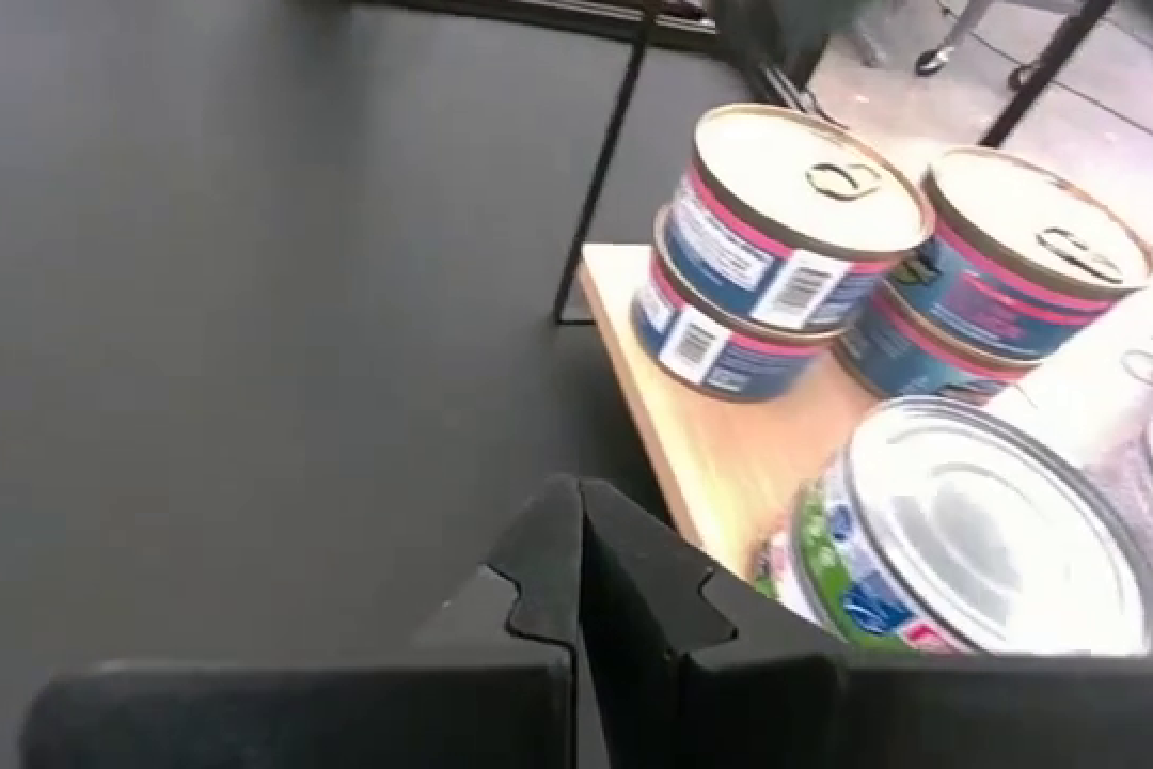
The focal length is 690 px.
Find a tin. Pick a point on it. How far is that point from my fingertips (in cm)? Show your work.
Where the fingertips would meet: at (584, 506), depth: about 10.9 cm
Tin: at (797, 221), depth: about 23.1 cm
Ahead = object depth - fingertip depth = 23.1 - 10.9 = 12.2 cm
Right of the fingertips: about 8.4 cm
Down from the fingertips: about -7.5 cm
Distance = sqrt(ahead^2 + right^2 + down^2) = sqrt(12.2^2 + 8.4^2 + (-7.5)^2) = 16.6 cm
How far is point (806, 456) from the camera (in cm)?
27.7
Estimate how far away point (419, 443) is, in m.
0.293
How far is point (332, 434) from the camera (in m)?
0.286
